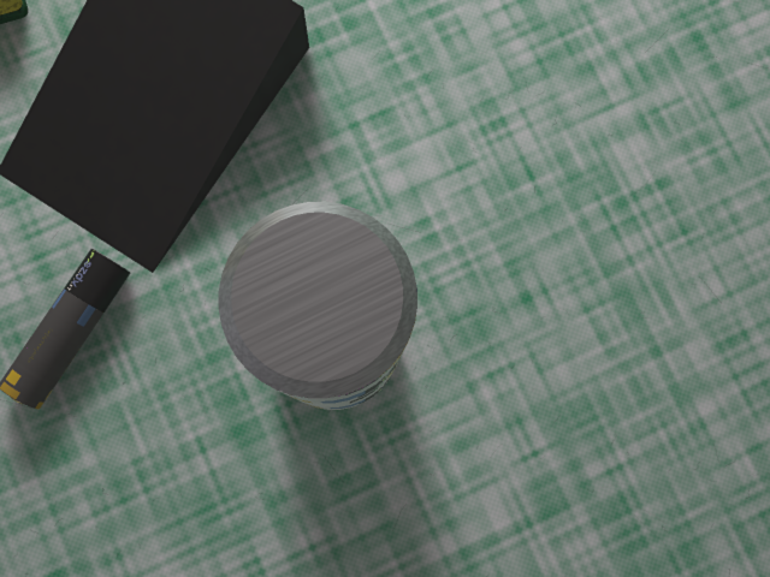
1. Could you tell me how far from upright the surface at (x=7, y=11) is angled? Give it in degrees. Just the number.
2
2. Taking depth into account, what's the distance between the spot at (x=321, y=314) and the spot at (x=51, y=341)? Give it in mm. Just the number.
160
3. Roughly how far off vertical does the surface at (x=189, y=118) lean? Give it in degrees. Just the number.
73
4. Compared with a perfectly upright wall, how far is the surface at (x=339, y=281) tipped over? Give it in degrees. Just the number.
90
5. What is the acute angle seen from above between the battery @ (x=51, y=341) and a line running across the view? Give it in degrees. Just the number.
59
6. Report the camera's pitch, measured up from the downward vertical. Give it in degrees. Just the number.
9
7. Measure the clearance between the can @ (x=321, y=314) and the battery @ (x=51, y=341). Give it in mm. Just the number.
61
